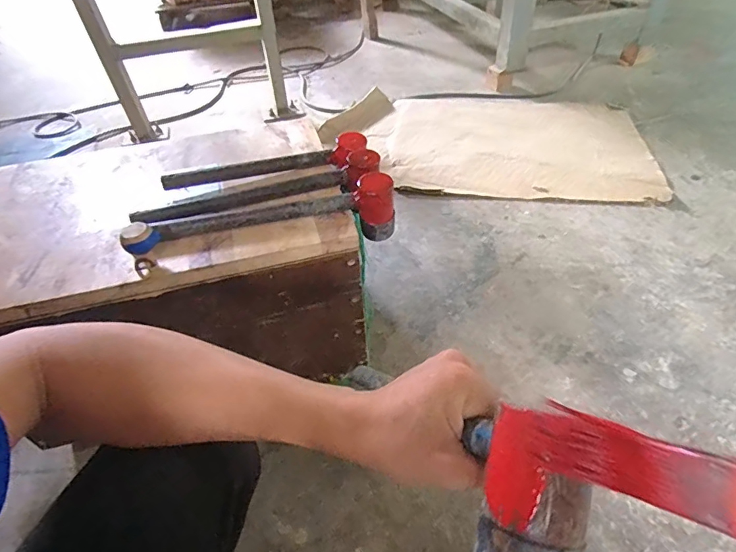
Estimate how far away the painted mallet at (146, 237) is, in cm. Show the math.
Opposite edges: (121, 230), (393, 211)
Real size ≈ 34.5 cm
Size in the image = √((393 − 121)² + (230 − 211)²) = 273 px
Focal length ≈ 450 px
Depth = focal length × real size / size in the image = 450 × 34.5 / 273 = 56.9 cm
